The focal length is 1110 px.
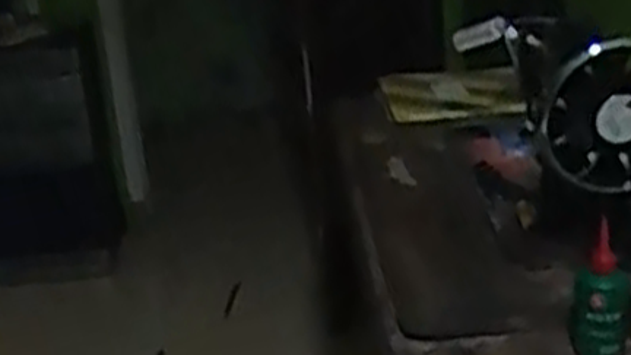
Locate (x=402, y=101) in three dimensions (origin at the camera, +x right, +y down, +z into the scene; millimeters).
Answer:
(105, -92, 1363)

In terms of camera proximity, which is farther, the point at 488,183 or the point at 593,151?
the point at 488,183

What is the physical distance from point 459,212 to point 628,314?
24.5 centimetres

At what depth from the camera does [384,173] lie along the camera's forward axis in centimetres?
118.8

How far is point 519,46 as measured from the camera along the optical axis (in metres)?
1.138

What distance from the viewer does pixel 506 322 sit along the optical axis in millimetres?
953

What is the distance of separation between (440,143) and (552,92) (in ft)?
1.288

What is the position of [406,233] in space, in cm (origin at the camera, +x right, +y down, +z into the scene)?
(9.1, 5.6, 111.7)

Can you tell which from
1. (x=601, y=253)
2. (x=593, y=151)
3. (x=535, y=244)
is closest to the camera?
(x=601, y=253)

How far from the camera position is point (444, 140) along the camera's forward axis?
1.315m

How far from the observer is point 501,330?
0.950 metres

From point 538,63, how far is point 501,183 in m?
0.158

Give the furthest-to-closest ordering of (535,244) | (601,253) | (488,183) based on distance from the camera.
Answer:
(488,183) > (535,244) > (601,253)

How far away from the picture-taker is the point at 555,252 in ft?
3.424

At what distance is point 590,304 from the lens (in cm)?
88.7

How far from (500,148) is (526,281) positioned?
0.898 ft

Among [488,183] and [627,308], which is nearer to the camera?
[627,308]

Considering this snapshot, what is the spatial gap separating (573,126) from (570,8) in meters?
0.293

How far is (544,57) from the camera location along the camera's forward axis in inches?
42.32

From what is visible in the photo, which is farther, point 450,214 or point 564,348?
point 450,214

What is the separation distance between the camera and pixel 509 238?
1.054 metres

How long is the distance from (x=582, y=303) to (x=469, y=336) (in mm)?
102

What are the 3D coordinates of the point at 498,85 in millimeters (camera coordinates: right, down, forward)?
(236, -118, 1449)
